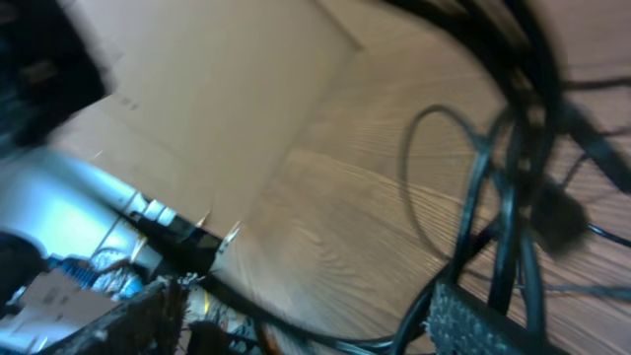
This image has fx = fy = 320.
1. Please give distance of the surface at 147,194 from the surface at 315,26. (Unit: m) Number only.
0.722
2. The surface at 254,177 vs the surface at 322,148, which is nearer the lens?
surface at 322,148
3. how much behind the surface at 351,180 is the surface at 315,26
(Unit: m) Number only.
0.357
4. Calculate the distance from the surface at 322,148 to the surface at 254,177. (Unit: m) Number only.
0.292
5. between the surface at 254,134 and the surface at 28,241 which is further from camera
surface at 254,134
6. Say the depth of the surface at 147,194. (Unit: m) Number only.
0.914
